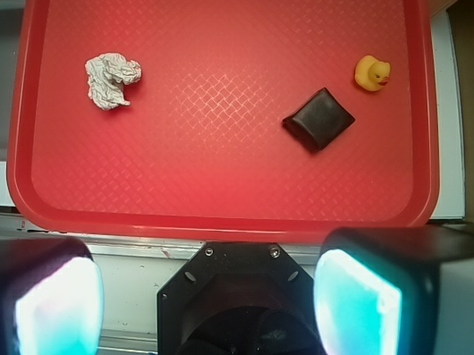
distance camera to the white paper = 28 cm
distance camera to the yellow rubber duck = 28 cm
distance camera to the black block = 27 cm
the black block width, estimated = 5 cm
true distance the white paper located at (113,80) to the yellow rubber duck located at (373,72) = 25 cm
